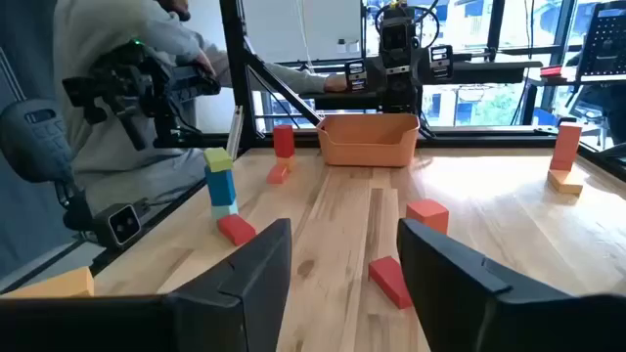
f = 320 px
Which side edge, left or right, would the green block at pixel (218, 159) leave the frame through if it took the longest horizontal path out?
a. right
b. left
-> a
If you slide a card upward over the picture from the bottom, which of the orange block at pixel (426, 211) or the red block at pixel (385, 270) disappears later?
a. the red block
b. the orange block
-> b
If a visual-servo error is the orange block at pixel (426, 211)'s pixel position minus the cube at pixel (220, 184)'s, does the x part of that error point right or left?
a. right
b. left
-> a
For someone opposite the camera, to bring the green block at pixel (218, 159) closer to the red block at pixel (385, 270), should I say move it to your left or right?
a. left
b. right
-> a
